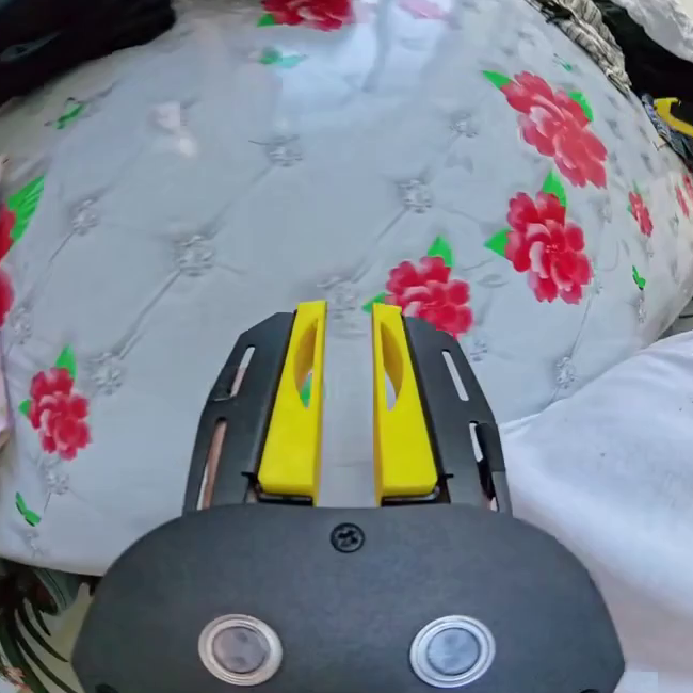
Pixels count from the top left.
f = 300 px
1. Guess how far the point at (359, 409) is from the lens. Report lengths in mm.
~242 mm
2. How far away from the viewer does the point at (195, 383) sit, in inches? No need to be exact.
~9 in
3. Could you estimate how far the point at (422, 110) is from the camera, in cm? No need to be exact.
~25 cm
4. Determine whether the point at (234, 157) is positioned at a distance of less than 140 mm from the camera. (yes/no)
No
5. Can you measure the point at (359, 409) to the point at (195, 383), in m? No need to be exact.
~0.13 m
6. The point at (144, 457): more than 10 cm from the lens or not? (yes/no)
Yes
